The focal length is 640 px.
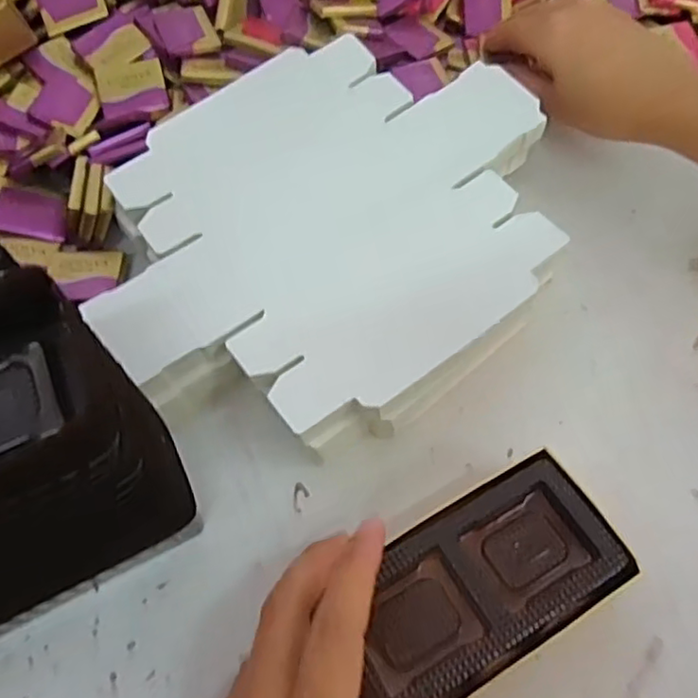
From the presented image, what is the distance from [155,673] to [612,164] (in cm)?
34.2

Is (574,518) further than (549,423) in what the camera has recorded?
No

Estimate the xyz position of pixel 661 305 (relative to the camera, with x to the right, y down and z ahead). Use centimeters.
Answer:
(16.2, -2.3, 32.6)

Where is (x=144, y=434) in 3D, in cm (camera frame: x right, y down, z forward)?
(-7.7, 3.2, 24.2)

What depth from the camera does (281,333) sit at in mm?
283

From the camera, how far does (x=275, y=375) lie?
27.3cm

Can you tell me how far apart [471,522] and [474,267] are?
0.380 ft

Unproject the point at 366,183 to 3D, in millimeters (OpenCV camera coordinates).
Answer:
(9, -84, 319)

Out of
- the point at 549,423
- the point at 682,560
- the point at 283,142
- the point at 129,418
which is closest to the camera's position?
the point at 129,418

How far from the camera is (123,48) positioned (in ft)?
1.249

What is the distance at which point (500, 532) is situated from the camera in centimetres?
24.9

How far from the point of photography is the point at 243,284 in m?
0.296

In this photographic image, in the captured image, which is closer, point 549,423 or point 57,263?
point 549,423

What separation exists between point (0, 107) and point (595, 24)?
326mm

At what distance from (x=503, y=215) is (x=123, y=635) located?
0.248 m

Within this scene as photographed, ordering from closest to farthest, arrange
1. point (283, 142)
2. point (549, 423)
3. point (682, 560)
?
point (682, 560), point (549, 423), point (283, 142)

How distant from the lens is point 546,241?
29.5cm

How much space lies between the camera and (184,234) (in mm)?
308

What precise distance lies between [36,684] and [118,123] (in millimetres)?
277

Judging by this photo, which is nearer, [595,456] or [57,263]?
[595,456]

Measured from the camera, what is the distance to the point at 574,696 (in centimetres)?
24.6

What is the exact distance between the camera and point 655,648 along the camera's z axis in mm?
252

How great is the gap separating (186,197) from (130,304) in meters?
0.065
